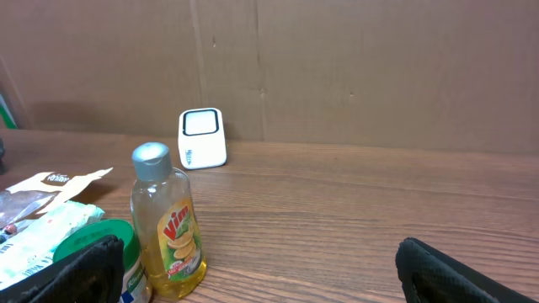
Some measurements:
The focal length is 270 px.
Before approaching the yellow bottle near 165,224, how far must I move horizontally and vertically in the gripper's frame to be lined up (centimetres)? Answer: It's 9.3 cm left and 9.3 cm down.
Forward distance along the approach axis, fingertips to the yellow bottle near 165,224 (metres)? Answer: Still 0.125 m.
